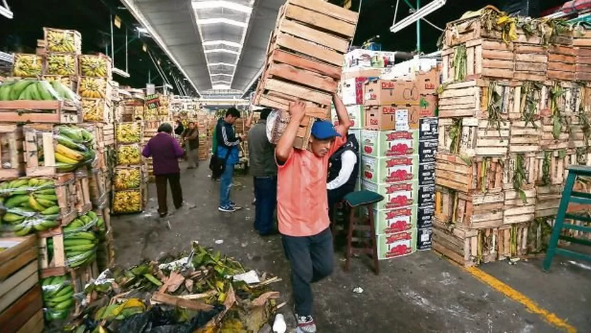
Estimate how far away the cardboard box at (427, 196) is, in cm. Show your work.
Endpoints: (426, 184), (426, 205)
Physical span ≈ 34.3 cm
Span in the image = 205 - 184 = 21 px
Focal length ≈ 320 px
Depth = focal length * physical span / span in the image = 320 * 34.3 / 21 = 522.7 cm
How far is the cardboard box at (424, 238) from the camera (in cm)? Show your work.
Endpoints: (425, 227), (424, 250)
Physical span ≈ 37.7 cm
Span in the image = sqrt((425 - 424)^2 + (250 - 227)^2) = 23 px
Depth = focal length * physical span / span in the image = 320 * 37.7 / 23 = 524.5 cm
